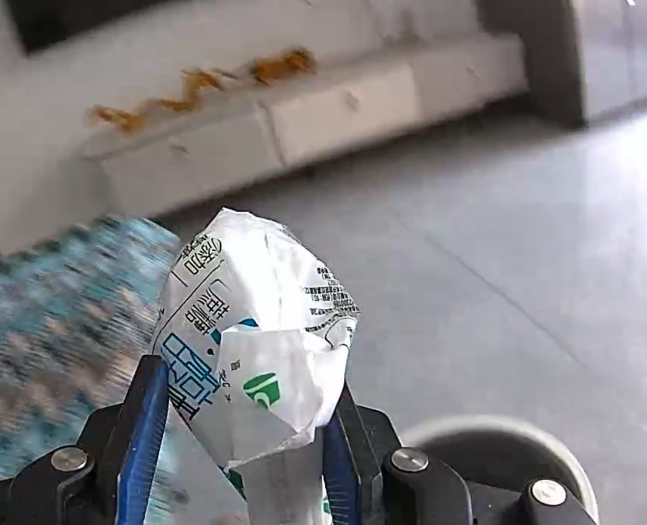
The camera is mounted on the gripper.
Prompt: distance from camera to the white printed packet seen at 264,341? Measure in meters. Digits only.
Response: 0.10

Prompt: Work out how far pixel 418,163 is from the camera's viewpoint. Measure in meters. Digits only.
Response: 1.74

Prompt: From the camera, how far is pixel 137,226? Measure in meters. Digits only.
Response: 0.55

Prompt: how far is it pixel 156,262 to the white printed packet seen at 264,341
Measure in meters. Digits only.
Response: 0.43

